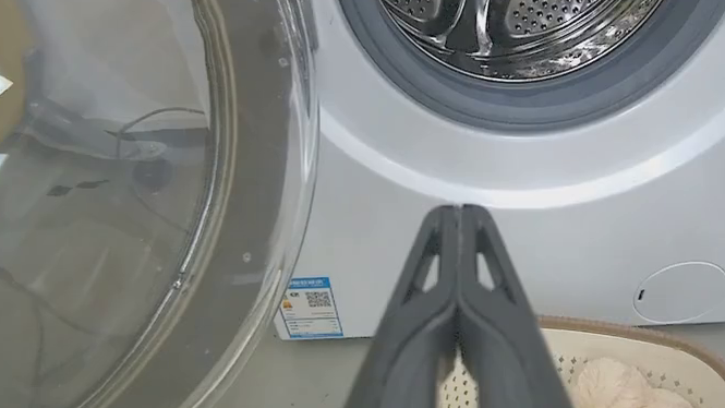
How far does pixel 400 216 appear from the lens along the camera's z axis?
56.2 cm

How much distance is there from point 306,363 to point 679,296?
477 millimetres

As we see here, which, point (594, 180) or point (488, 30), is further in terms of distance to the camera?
point (488, 30)

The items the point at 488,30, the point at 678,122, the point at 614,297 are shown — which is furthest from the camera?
the point at 488,30

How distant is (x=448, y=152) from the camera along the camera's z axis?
52.7 centimetres

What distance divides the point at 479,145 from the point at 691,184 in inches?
8.74

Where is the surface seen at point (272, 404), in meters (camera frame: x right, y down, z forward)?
(-0.108, 0.243, 0.686)

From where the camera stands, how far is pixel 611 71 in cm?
46.5

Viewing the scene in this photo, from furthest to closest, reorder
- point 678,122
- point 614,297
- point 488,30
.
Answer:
1. point 488,30
2. point 614,297
3. point 678,122

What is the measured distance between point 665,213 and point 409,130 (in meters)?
0.284

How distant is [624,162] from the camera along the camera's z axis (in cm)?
50.2

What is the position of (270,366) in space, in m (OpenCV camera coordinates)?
(-0.116, 0.209, 0.731)

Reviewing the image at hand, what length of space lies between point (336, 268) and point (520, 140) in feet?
0.832

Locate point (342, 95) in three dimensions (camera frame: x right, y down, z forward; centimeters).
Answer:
(-1.8, -10.1, 50.7)

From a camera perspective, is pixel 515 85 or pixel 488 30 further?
pixel 488 30

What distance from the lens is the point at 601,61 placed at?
47.5cm

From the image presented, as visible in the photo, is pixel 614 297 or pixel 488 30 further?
pixel 488 30

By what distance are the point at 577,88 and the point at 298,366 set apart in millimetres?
489

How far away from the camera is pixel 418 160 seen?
0.537 metres

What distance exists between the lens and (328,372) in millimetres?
702

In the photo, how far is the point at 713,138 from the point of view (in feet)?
1.505

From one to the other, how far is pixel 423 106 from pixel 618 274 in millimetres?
304

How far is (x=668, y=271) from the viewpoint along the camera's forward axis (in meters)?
0.568
